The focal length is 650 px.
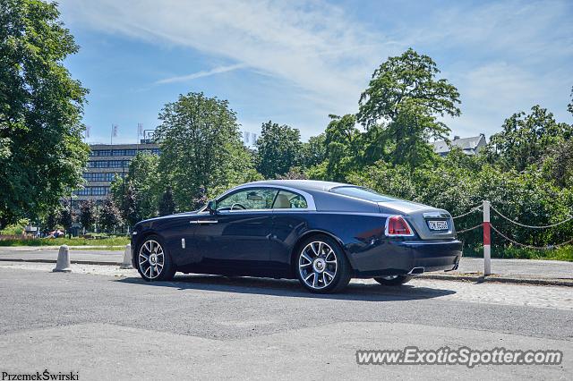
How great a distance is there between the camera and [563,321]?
20.4ft

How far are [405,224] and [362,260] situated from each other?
2.38ft

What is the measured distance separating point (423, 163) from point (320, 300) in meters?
42.0

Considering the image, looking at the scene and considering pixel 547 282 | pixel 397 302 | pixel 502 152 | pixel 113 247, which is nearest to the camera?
pixel 397 302

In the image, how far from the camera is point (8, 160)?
32.2 meters

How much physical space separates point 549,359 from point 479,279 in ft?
19.2

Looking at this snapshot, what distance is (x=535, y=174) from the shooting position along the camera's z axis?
22.0 meters

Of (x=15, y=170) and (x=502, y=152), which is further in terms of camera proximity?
(x=502, y=152)

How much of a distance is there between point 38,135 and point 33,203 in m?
3.58

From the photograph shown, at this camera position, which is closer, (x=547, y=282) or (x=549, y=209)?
(x=547, y=282)

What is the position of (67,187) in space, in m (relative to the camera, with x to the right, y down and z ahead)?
(-12.48, -0.18, 36.94)

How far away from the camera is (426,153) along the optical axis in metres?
50.5

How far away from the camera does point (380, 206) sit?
857 cm

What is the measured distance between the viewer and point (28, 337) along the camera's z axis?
17.3 feet

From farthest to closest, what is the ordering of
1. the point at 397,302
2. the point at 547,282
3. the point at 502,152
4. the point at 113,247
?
the point at 502,152, the point at 113,247, the point at 547,282, the point at 397,302

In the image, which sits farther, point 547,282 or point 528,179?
point 528,179

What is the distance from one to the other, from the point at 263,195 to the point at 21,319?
13.6ft

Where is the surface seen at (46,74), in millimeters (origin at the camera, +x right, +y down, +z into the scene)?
(-12680, -6116, 34188)

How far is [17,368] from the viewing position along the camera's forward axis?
4.15 meters

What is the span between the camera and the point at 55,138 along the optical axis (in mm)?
33625

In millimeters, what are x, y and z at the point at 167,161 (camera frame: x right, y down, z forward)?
(-12149, -2980, 66375)

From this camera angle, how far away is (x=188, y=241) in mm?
10000

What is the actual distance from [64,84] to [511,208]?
25.8 meters
